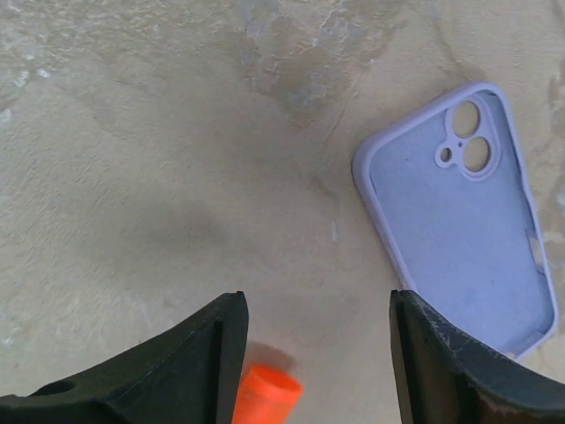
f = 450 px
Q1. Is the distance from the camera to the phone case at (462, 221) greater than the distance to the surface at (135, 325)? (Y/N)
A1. Y.

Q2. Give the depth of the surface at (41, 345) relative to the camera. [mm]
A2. 166 millimeters.

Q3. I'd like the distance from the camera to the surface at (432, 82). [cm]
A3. 18.5 centimeters.

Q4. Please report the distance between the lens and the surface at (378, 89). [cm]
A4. 17.9 centimeters.

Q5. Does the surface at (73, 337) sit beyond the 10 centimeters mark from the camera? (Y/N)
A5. Y.

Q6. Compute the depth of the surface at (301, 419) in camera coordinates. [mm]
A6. 208 millimeters.

